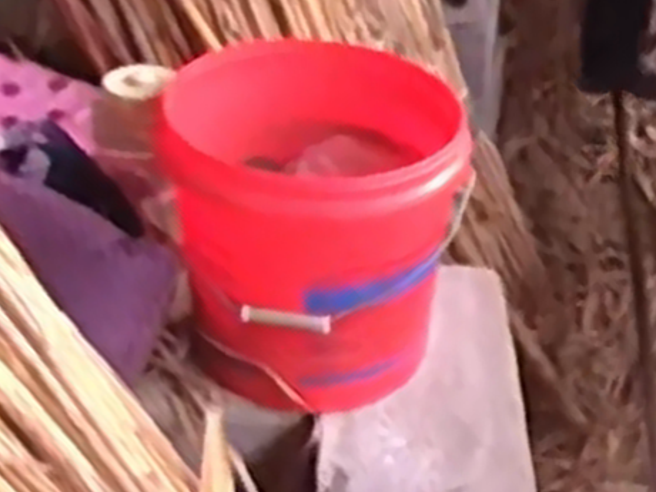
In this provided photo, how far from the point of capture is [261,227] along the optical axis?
39.15 inches

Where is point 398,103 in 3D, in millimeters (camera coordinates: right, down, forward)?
(72, -139, 1138)

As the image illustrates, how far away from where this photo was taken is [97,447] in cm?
67.4

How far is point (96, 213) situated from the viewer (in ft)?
3.402

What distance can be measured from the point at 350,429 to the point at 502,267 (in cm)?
90.8

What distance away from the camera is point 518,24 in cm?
281.4

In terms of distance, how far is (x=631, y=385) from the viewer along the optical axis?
1944mm

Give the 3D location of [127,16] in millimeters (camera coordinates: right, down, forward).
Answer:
(-204, -242, 1305)

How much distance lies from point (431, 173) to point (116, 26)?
49.5 centimetres

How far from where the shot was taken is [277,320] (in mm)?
1009

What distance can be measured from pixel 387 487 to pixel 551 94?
1759 mm

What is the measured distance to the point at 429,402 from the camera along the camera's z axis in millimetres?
1104

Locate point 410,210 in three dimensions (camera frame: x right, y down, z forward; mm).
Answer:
(72, -30, 979)

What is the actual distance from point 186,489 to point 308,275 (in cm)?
26.7

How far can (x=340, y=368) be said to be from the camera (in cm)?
104.2

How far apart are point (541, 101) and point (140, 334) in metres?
1.763

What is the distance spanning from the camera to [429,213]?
996 mm

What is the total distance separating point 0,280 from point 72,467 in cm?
10.6
